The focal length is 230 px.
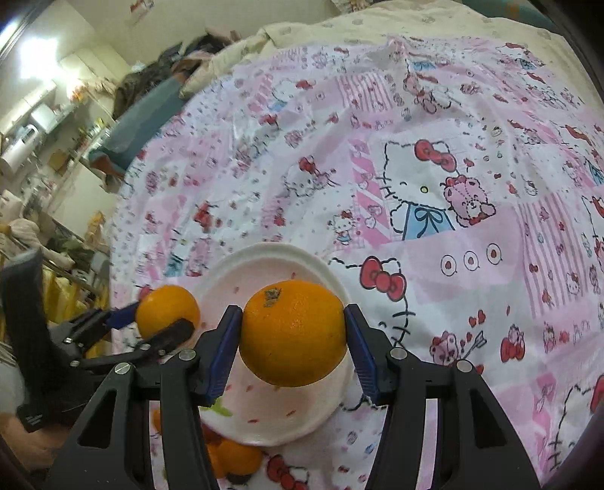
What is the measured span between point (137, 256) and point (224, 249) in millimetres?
195

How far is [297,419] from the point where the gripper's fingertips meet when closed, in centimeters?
10.4

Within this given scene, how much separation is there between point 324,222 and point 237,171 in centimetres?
20.7

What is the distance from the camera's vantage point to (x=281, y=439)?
14.1 cm

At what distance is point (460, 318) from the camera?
13.9 cm

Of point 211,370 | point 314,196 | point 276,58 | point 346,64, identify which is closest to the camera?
point 211,370

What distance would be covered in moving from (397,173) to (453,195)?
69 mm

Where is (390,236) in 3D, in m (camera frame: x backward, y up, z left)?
(-0.201, 0.014, -0.090)

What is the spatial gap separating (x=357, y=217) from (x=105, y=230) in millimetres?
2077

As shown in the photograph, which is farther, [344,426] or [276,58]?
[276,58]

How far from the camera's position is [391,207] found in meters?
0.214

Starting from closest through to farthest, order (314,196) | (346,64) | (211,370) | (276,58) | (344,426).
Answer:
(211,370)
(344,426)
(314,196)
(346,64)
(276,58)

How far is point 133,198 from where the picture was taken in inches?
15.77

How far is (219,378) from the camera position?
7.2 centimetres

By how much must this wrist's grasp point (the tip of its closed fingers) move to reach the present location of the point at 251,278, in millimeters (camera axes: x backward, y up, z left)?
(-121, 6, 46)

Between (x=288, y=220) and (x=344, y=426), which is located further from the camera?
(x=288, y=220)

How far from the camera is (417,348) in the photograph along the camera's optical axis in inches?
5.99

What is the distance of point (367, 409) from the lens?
14.2 centimetres

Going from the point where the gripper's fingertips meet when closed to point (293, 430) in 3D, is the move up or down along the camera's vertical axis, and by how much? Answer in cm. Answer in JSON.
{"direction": "down", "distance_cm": 10.6}

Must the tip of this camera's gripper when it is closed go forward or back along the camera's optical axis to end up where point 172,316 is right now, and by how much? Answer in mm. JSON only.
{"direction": "forward", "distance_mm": 33}

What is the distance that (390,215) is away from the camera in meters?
0.211

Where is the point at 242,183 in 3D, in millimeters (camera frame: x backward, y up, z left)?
(-321, 98, 73)

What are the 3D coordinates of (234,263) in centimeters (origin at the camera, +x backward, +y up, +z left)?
(-25.4, -1.4, 6.4)

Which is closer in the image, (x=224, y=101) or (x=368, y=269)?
(x=368, y=269)

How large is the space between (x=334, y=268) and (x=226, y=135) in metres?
0.365

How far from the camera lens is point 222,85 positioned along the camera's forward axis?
1.606ft

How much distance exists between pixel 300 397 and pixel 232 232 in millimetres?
202
